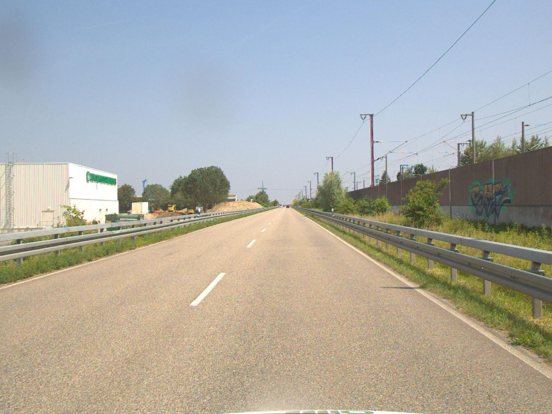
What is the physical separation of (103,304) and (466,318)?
5.39 metres

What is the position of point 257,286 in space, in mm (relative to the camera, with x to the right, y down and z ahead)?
(-360, 1456, 10711)

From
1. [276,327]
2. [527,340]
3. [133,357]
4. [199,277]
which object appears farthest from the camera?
[199,277]

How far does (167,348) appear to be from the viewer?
19.8 ft

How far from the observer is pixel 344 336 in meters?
6.59

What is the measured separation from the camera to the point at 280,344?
20.4 feet

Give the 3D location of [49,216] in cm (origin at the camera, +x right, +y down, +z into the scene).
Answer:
(-2712, 105, 6807)

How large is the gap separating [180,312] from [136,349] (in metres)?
2.02

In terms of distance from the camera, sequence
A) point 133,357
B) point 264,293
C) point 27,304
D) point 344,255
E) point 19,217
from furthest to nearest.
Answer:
point 19,217 > point 344,255 > point 264,293 > point 27,304 > point 133,357

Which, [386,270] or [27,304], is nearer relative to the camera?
[27,304]

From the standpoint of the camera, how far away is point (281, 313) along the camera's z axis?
8.00 meters

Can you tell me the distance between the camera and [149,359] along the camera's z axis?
5.58 m

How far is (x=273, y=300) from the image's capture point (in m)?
9.10

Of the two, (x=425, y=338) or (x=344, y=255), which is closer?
(x=425, y=338)

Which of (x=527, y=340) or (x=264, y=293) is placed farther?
(x=264, y=293)

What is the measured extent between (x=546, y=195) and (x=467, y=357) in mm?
18436

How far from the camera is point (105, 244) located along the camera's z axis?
19.9m

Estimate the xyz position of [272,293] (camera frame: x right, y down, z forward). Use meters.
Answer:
(-0.06, 1.47, 9.92)

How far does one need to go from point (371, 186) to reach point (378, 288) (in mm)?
57594

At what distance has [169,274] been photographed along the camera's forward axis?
41.0 feet

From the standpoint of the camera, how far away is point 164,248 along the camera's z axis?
20162mm

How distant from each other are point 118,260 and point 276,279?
6116 millimetres

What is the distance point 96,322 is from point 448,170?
3086 centimetres
